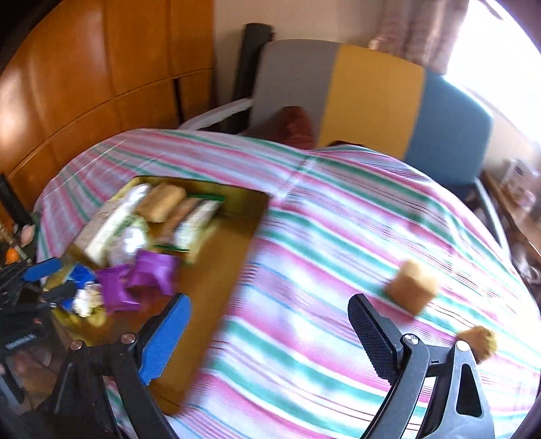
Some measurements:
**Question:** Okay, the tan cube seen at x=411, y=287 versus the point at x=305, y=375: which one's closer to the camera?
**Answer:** point at x=305, y=375

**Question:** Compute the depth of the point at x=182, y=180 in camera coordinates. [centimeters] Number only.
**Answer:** 29.7

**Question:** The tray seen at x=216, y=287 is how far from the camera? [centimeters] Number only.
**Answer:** 23.6

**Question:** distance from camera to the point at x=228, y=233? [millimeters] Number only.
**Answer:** 290

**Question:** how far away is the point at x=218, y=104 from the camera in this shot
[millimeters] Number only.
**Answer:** 1247

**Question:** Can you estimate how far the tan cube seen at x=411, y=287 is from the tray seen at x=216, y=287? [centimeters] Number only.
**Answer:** 23.7

